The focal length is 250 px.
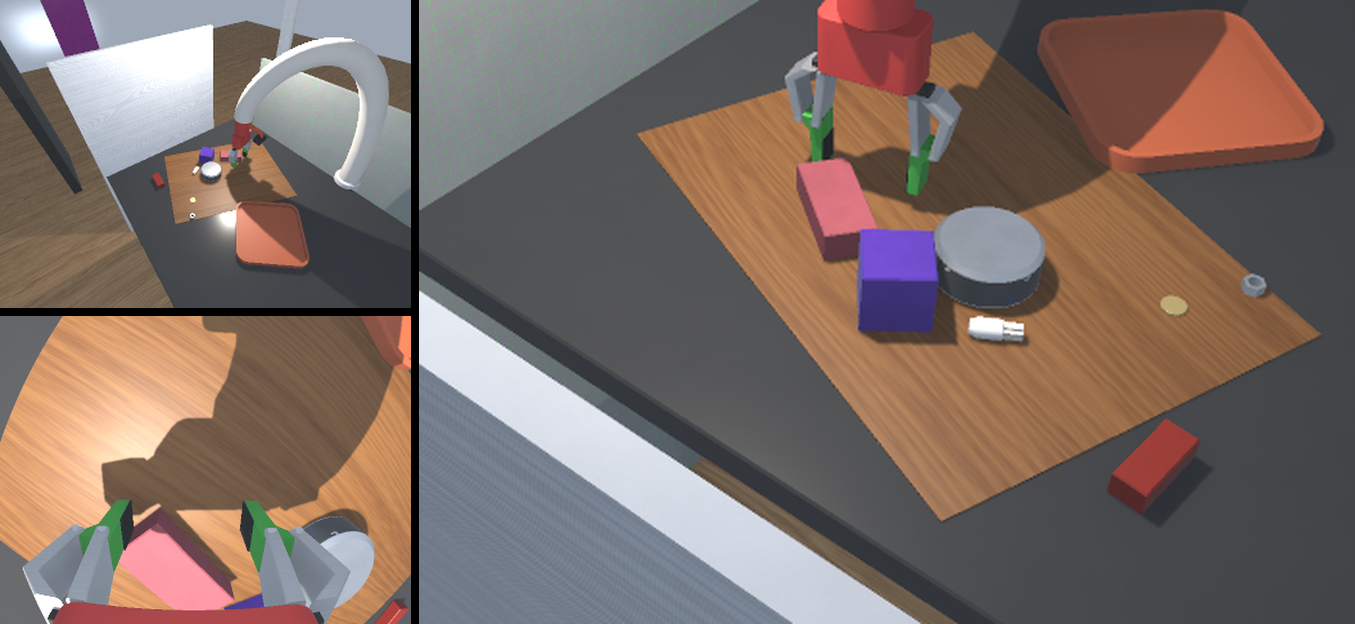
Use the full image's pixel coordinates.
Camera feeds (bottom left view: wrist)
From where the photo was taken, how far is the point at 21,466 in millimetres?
157

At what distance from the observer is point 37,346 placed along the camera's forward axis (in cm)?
13.6

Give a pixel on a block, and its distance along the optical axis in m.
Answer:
(174, 566), 0.160 m

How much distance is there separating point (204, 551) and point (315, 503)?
3.82 inches

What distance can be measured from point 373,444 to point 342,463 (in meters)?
0.036

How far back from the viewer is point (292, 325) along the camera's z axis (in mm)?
149

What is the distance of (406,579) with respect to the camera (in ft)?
0.776

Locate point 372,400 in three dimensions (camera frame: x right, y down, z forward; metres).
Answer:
(0.137, -0.058, 0.168)

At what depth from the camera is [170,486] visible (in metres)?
0.173

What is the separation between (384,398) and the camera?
16.9 cm

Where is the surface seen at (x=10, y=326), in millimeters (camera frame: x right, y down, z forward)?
(-146, -114, 127)

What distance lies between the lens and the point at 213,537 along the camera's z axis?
18.7cm

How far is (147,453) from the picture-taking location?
0.165 metres
